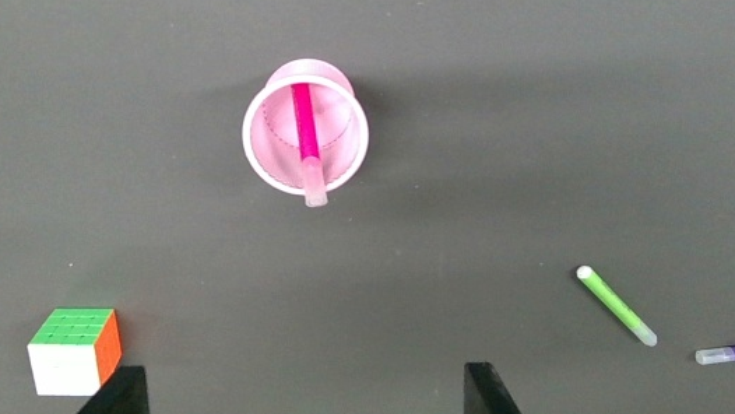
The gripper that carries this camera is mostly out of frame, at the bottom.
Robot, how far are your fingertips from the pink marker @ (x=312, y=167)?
around 23.9 centimeters
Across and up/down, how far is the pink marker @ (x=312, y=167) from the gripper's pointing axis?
left by 1.2 centimeters, up by 6.2 centimeters
